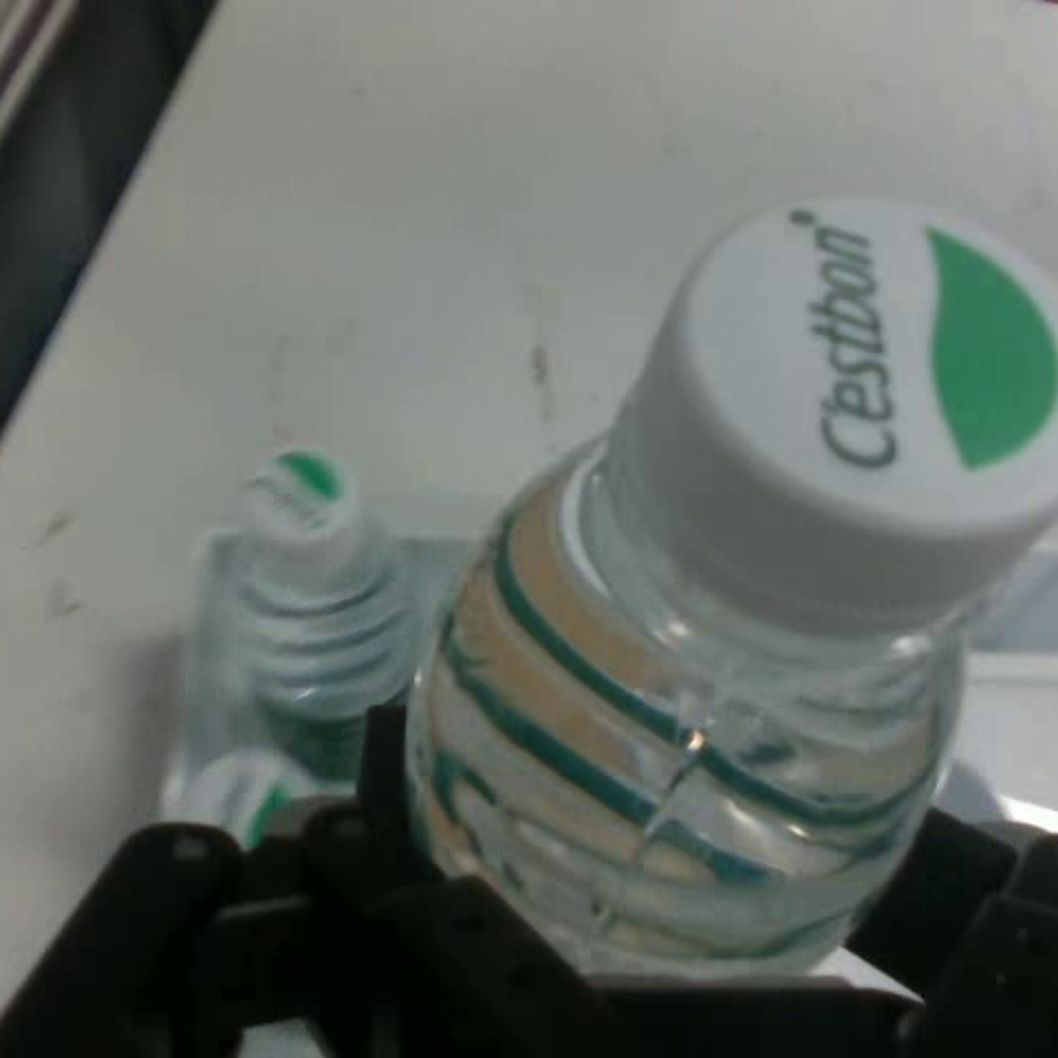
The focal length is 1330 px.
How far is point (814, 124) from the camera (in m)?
0.63
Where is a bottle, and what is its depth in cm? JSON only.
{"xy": [325, 627], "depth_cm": 39.8}
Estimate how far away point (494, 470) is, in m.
0.57
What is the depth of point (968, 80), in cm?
63.7
